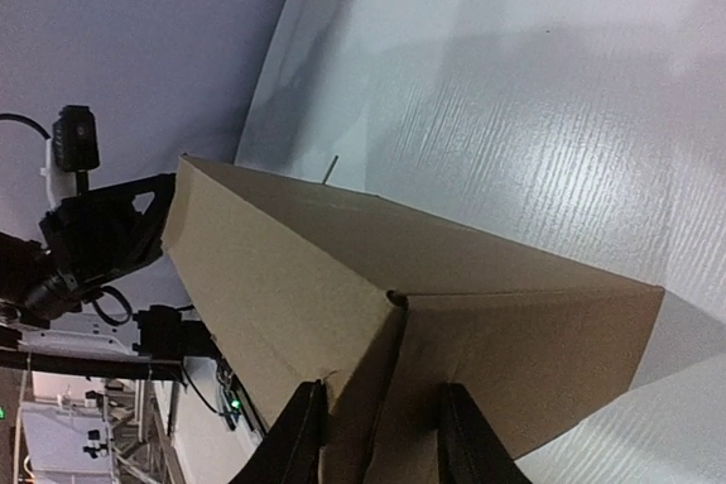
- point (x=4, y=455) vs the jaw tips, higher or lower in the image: lower
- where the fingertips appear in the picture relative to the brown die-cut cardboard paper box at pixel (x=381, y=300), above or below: below
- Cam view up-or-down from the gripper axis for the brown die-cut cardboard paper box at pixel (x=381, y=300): up
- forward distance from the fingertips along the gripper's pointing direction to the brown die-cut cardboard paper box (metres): 0.006
